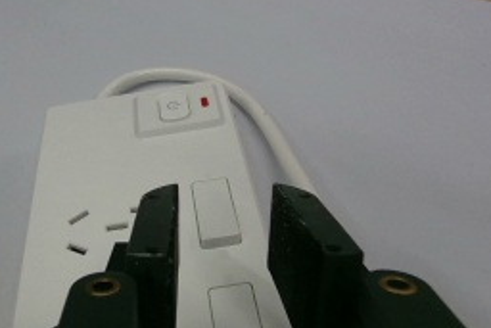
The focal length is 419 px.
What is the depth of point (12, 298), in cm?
16.1
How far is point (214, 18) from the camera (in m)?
0.277
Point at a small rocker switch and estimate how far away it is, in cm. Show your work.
Location: (216, 214)
Opposite edges: (197, 216), (235, 210)
Size in the image = sqrt((235 - 197)^2 + (216 - 210)^2) = 38 px
Physical size: about 1.3 cm
Depth = focal length * physical size / size in the image = 419 * 1.3 / 38 = 14.3 cm
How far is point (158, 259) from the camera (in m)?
0.072
